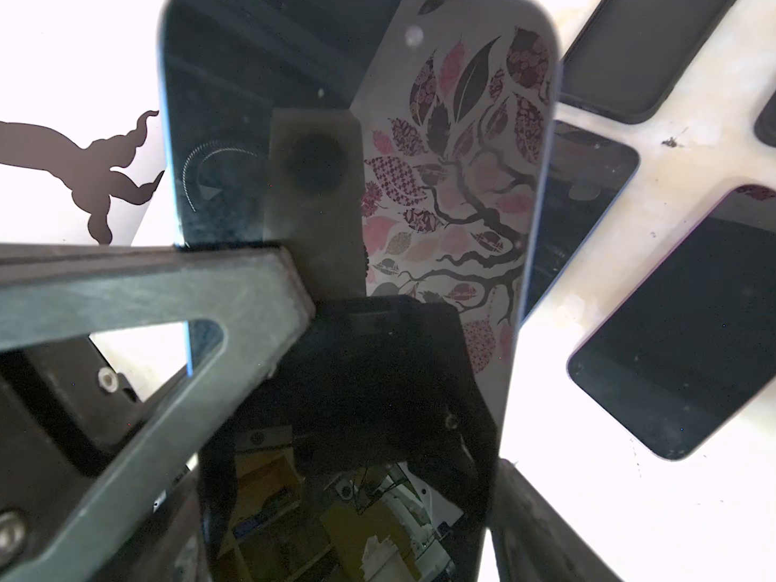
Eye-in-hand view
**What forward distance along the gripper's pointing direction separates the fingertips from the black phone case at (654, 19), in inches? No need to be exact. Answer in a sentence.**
The approach depth from the fingertips to the black phone case at (654, 19) is about 9 inches.

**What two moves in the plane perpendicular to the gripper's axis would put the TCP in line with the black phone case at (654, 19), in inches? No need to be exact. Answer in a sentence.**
To line the gripper up with the black phone case at (654, 19) in its own frame, it should move 9 inches right and 5 inches up.

